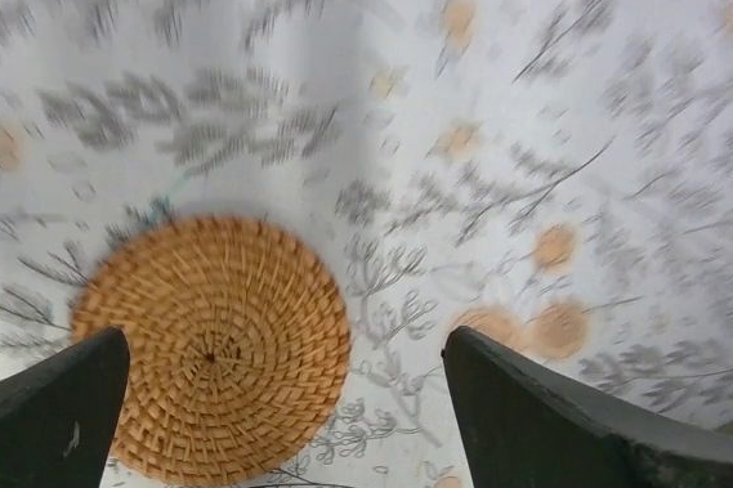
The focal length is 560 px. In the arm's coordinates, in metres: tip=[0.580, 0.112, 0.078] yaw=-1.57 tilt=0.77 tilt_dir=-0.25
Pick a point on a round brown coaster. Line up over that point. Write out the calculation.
Round brown coaster: at (217, 294)
Where the gripper would land: (247, 294)
Error right in the picture ≈ -0.012 m
Error up in the picture ≈ 0.000 m
Picture right, in the arm's axes = (cos(yaw), sin(yaw)) = (cos(-1.57), sin(-1.57)) = (0.001, -1.000)
Picture up, in the arm's axes = (-sin(yaw), cos(yaw)) = (1.000, 0.001)
Move = error right · picture right + error up · picture up = -0.012 · (0.001, -1.000) + 0.000 · (1.000, 0.001) = (0.000, 0.012) m
Goal = tip + move = (0.580, 0.112) + (0.000, 0.012) = (0.580, 0.124) m
Length of the move = √(0.000² + 0.012²) = 0.012 m
Lined up before the move (within 0.02 m)? 0.012 < 0.02, so yes
